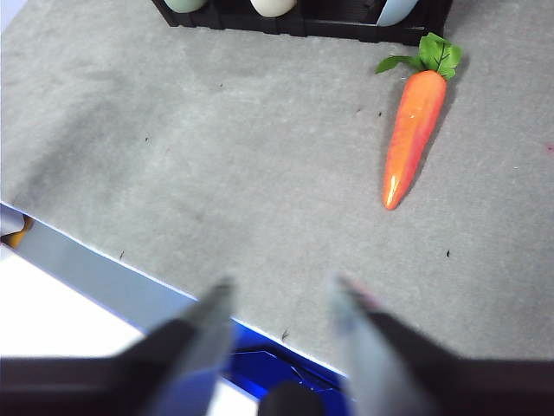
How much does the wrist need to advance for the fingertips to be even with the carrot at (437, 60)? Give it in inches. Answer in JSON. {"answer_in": 11.8}
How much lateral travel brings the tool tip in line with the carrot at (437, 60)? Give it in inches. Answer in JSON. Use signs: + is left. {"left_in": -6.0}
